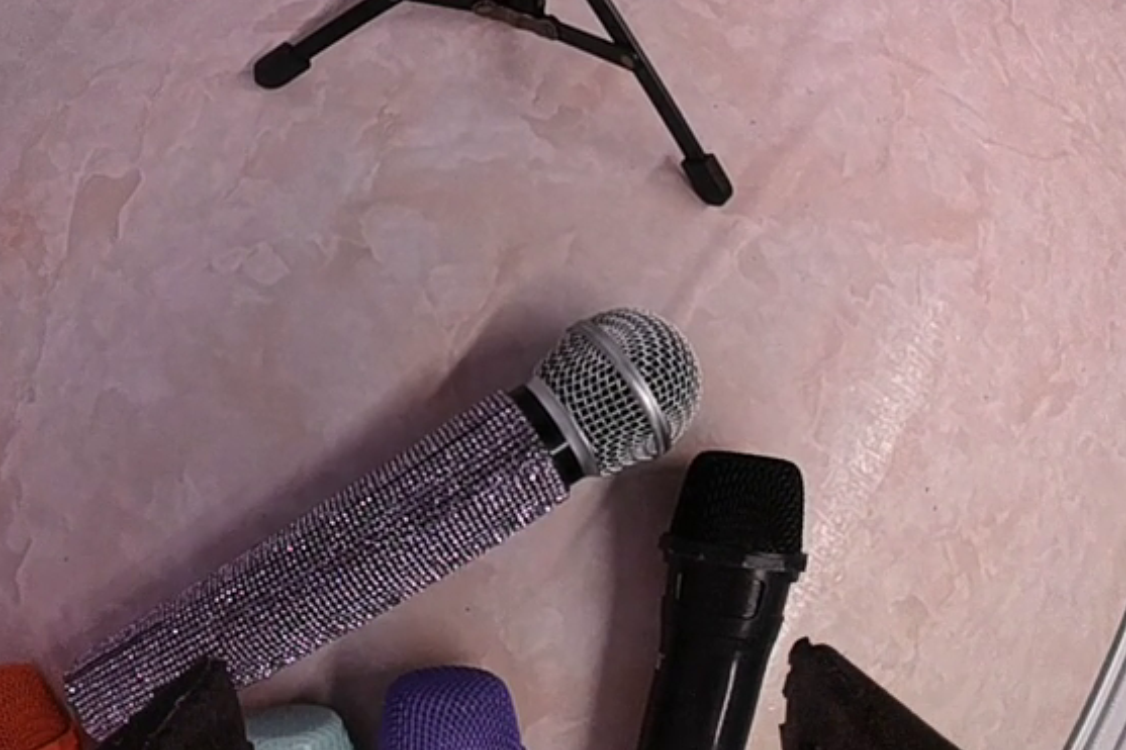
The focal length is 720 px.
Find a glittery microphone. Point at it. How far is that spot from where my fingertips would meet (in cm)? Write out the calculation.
Where the fingertips would meet: pixel (514, 696), depth ≈ 9.4 cm
Glittery microphone: pixel (613, 393), depth ≈ 20.6 cm
Ahead = object depth - fingertip depth = 20.6 - 9.4 = 11.2 cm
Right of the fingertips ≈ 3.0 cm
Down from the fingertips ≈ -3.6 cm
Distance = √(ahead² + right² + down²) = √(11.2² + 3.0² + (-3.6)²) = 12.1 cm
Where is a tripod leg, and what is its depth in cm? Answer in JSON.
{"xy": [286, 63], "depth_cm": 25.7}
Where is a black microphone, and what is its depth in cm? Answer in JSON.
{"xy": [734, 538], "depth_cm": 20.3}
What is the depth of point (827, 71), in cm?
29.3
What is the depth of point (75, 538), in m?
0.228
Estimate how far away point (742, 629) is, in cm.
20.0
